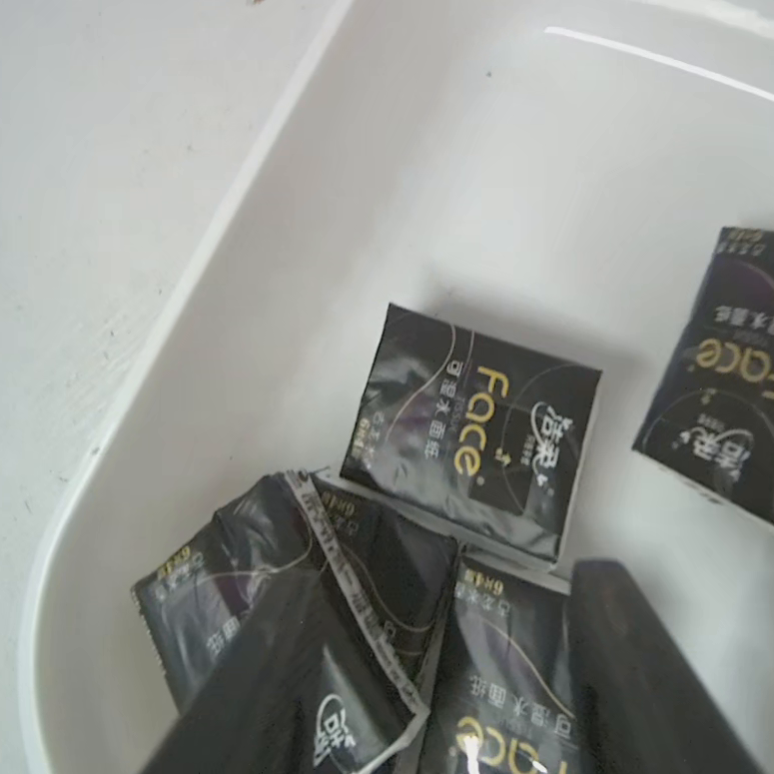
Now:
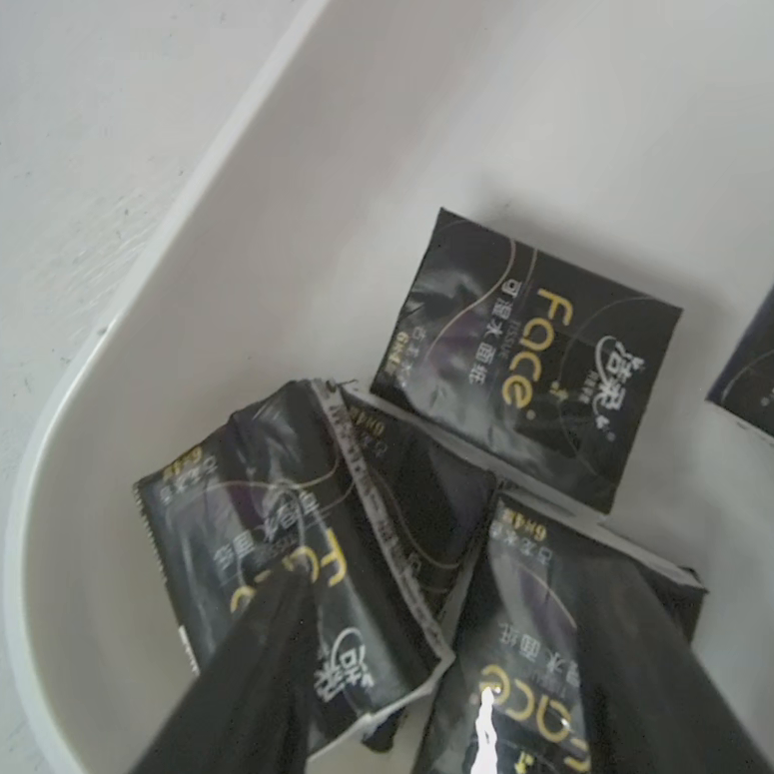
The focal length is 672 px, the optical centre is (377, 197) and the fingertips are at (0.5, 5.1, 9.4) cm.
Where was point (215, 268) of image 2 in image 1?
[191, 380]
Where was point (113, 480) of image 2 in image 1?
[112, 587]
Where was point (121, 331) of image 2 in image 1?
[112, 448]
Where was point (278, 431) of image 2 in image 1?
[257, 522]
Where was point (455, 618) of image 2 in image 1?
[432, 677]
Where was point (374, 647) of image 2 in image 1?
[353, 710]
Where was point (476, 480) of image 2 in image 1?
[439, 547]
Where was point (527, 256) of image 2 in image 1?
[466, 338]
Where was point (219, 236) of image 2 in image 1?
[192, 352]
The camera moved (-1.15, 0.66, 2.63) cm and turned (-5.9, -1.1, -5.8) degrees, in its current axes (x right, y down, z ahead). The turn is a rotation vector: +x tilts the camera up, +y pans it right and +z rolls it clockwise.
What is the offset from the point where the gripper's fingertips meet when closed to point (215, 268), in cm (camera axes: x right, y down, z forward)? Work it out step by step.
Same point in image 1: (191, 380)
Lens distortion: small, but non-square pixels can throw off triangulation
Depth by eye ≈ 16.1 cm
Right of the camera = (x - centre x) * depth / focal length = (215 - 377) * 16.1 / 672 = -3.9 cm
Down from the camera = (y - centre y) * depth / focal length = (268 - 197) * 16.1 / 672 = 1.7 cm
From the fingertips = (right, down, depth) - fingertips = (-3.9, 1.7, 16.1) - (0.5, 5.1, 9.4) = (-4.4, -3.4, 6.7) cm
Between the fingers? no
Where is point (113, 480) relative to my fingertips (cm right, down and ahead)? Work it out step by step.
Same point in image 1: (112, 587)
Lens distortion: small
Without the rotation = (112, 587) rotated by (5.9, 1.1, 5.8) degrees = (107, 471)
Parallax in y = 471 - 480 = -9 px, too small to triangulate
Depth by eye ≈ 16.0 cm
Right of the camera ≈ -6.3 cm
Down from the camera ≈ 6.3 cm
From the fingertips = (right, down, depth) - fingertips = (-6.3, 6.3, 16.0) - (0.5, 5.1, 9.4) = (-6.8, 1.2, 6.6) cm
Between the fingers? no
